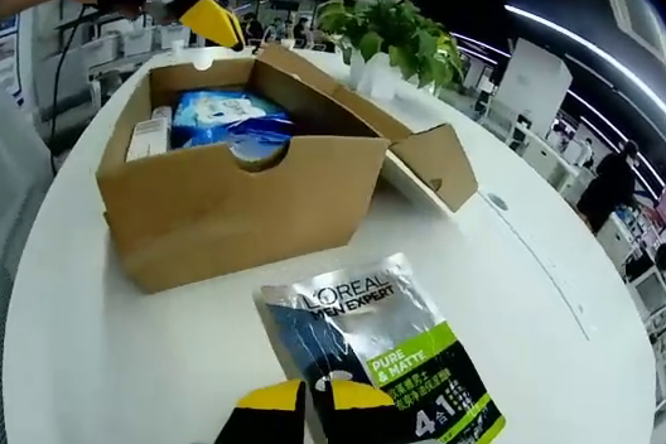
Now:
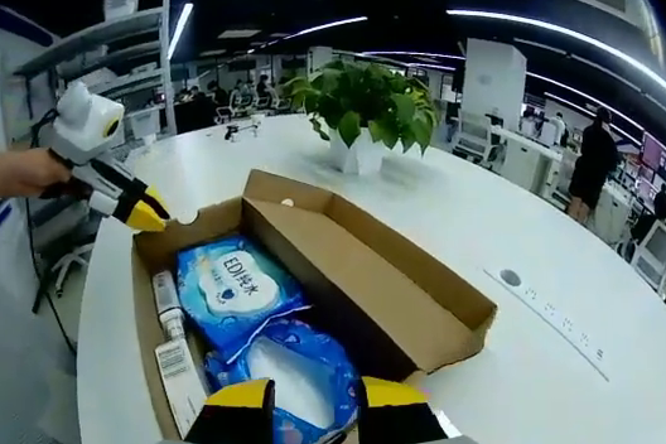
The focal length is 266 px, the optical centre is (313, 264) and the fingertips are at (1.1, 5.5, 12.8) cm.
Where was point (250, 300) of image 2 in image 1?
[237, 117]
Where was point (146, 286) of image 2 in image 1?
[146, 111]
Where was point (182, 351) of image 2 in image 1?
[161, 122]
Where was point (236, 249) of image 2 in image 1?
[238, 97]
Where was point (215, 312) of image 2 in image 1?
[201, 123]
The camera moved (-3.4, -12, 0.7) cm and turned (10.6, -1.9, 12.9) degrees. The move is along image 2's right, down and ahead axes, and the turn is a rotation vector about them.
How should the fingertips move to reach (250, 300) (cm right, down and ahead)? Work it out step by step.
Match in image 1: (237, 117)
Lens distortion: too large to triangulate
Estimated depth ≈ 25.4 cm
Right of the camera ≈ -6.2 cm
Down from the camera ≈ 3.6 cm
Offset = (right, down, depth) - fingertips = (-6.2, 3.6, 25.4) - (1.1, 5.5, 12.8) = (-7.3, -1.9, 12.6) cm
Between the fingers? no
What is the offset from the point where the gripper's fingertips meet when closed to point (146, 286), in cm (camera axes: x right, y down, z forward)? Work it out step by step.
Match in image 1: (146, 111)
Lens distortion: too large to triangulate
Estimated depth ≈ 25.4 cm
Right of the camera ≈ -18.6 cm
Down from the camera ≈ 2.6 cm
Offset = (right, down, depth) - fingertips = (-18.6, 2.6, 25.4) - (1.1, 5.5, 12.8) = (-19.7, -2.9, 12.6) cm
Between the fingers? no
